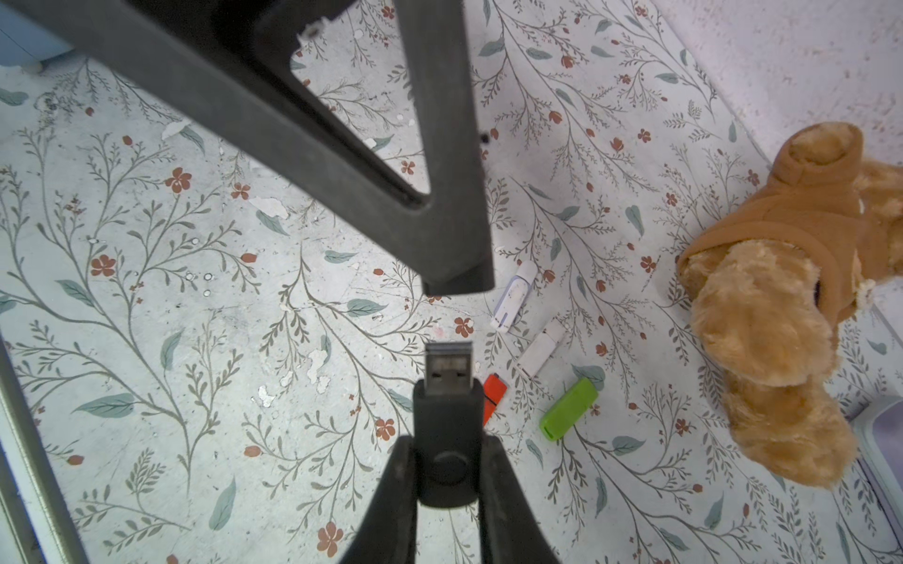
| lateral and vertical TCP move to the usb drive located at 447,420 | Left by 0.001 meters, then up by 0.015 meters. |
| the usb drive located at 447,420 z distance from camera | 0.088 meters. |
